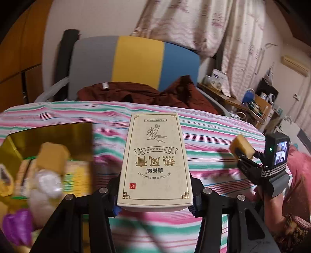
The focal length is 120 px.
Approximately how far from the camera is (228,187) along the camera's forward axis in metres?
0.216

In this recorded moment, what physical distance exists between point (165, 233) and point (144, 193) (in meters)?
0.119

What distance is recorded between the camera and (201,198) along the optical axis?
2.80 inches

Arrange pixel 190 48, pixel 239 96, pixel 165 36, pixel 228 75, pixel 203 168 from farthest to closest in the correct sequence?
pixel 239 96, pixel 228 75, pixel 190 48, pixel 165 36, pixel 203 168

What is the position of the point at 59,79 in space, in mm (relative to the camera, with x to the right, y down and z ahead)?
(-835, -494, 702)

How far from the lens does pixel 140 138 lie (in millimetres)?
105

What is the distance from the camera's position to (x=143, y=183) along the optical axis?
0.254 feet

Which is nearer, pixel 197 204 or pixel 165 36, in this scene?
pixel 197 204

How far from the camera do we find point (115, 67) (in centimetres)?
75.8

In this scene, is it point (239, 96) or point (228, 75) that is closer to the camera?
point (228, 75)

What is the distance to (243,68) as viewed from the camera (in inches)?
41.42

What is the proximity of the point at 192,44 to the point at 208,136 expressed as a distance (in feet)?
3.208

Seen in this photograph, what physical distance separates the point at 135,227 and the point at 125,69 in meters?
0.931

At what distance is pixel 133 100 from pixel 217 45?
3.449ft

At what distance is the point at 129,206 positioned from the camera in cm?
6.6

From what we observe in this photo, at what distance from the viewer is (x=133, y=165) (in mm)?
87

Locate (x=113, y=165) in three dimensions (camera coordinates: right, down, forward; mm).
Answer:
(-75, 54, 203)
